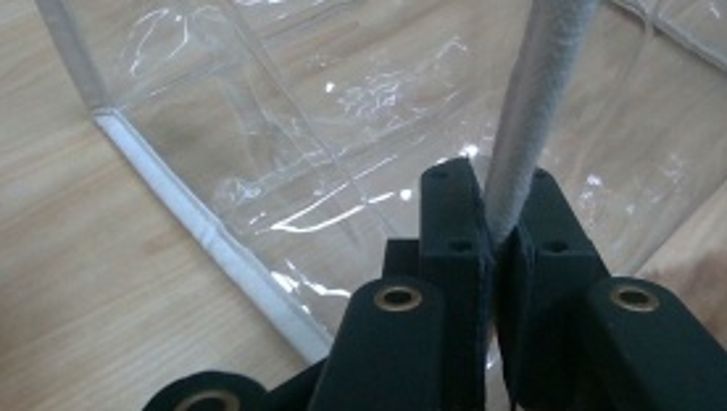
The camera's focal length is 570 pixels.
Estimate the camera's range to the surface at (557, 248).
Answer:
3.2 inches
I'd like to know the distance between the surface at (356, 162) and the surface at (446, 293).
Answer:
6.4 inches
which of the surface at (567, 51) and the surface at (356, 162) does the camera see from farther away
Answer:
the surface at (356, 162)
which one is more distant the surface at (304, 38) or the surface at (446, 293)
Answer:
the surface at (304, 38)
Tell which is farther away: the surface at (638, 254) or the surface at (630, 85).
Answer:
the surface at (630, 85)
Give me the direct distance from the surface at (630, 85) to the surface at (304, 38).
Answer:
6.4 inches
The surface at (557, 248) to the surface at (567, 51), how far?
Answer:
1.1 inches
